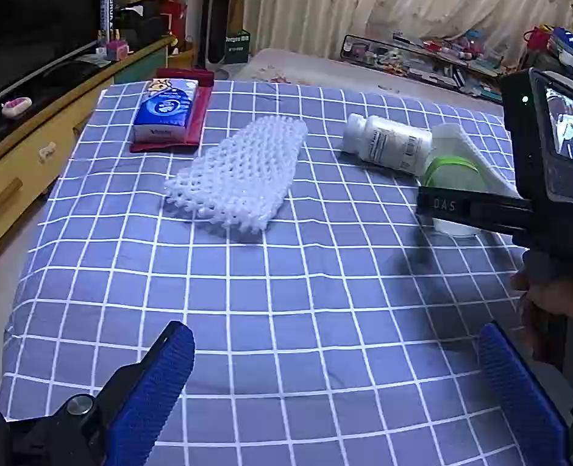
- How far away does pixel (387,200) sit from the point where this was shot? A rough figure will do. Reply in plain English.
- The camera is 12 inches from pixel (387,200).
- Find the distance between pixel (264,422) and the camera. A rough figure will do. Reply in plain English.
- Somewhere near 7 inches.
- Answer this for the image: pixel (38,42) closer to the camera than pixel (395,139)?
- no
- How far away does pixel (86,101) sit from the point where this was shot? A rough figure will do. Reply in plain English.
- About 50 inches from the camera.
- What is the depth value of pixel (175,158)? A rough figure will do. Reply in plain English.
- That's 13 inches.
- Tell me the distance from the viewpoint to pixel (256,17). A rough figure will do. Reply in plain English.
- The depth is 97 inches.
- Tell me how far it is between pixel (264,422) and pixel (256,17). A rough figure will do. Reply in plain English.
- Straight line: 112 inches.
